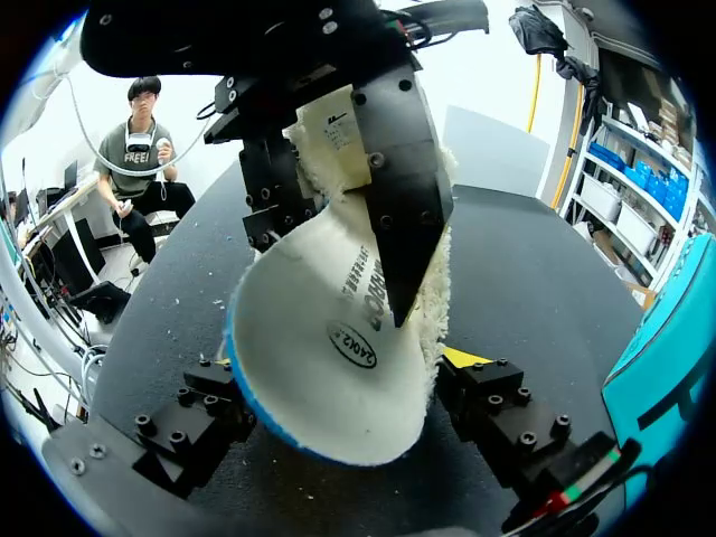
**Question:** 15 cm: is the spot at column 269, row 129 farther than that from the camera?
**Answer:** no

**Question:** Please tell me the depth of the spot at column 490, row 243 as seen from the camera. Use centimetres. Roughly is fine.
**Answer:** about 24 cm

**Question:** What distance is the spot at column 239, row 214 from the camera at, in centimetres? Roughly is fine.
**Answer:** about 25 cm

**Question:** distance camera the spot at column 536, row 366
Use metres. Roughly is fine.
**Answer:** about 0.12 m

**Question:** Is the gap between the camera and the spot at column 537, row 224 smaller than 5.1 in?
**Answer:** no

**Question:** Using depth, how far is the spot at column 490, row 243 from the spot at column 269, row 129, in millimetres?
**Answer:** about 244 mm

